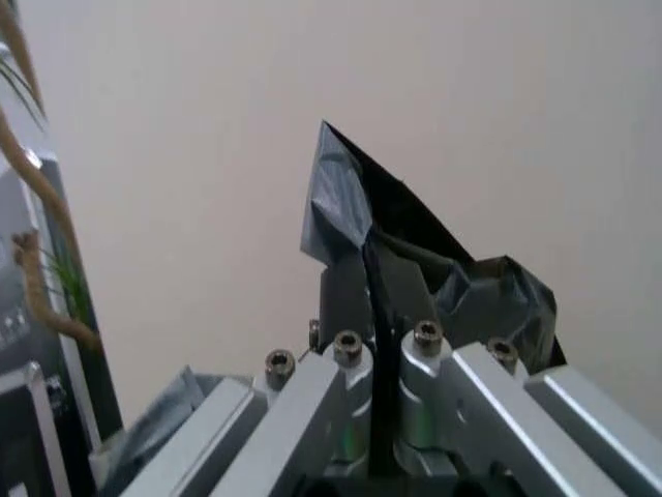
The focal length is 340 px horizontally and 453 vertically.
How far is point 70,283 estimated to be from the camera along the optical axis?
1.00 metres

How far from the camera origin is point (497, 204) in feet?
1.32

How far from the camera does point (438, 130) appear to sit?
0.42 metres

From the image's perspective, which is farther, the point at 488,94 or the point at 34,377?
the point at 34,377

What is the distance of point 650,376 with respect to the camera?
1.167 ft

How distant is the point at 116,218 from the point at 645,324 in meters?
0.82

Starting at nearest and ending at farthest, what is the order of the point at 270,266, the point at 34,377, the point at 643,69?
the point at 643,69 → the point at 270,266 → the point at 34,377

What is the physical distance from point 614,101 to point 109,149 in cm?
77.9

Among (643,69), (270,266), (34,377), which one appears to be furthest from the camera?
(34,377)

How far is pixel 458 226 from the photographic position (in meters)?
0.42

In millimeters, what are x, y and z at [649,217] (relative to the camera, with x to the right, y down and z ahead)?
(338, -25, 346)

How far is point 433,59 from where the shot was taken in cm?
41.7

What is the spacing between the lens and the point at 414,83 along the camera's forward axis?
0.43 metres

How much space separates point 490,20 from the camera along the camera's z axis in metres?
0.39

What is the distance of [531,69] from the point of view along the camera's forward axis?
1.241ft

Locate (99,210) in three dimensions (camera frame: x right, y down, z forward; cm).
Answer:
(-45.5, -5.9, 66.6)

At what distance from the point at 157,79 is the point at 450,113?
486mm

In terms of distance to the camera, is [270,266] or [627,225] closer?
[627,225]

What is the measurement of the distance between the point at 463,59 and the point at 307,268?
0.968 feet

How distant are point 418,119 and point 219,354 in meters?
0.43

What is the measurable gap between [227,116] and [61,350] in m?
1.01

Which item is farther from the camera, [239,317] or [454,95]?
[239,317]

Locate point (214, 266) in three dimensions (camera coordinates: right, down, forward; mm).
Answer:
(-193, 21, 576)
